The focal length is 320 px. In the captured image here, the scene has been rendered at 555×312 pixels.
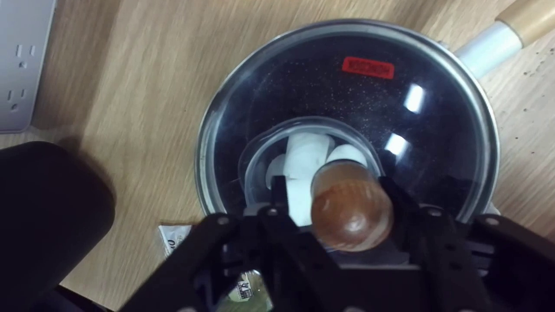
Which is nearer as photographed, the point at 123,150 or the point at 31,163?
the point at 31,163

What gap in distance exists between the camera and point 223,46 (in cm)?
24.9

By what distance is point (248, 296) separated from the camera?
311 mm

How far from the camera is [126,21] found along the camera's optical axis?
25.3 centimetres

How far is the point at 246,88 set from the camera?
0.189 m

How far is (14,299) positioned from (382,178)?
0.231m

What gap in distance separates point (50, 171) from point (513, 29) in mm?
323

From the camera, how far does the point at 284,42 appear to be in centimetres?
17.8

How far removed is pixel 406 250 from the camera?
13.6 centimetres

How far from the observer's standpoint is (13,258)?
200mm

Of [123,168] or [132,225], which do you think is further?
[132,225]

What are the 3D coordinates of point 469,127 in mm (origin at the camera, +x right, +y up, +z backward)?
(103, 17, -171)

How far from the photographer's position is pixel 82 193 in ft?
0.880

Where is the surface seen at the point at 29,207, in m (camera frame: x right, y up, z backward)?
(-0.175, -0.035, -0.224)

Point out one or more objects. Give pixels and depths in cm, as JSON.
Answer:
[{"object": "brown knob", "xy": [352, 209], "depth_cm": 13.5}, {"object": "lid", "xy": [364, 104], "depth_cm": 18.1}]

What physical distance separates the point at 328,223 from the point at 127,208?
0.805 ft

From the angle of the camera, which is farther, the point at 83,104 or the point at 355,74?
the point at 83,104

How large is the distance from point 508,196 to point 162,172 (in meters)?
0.295
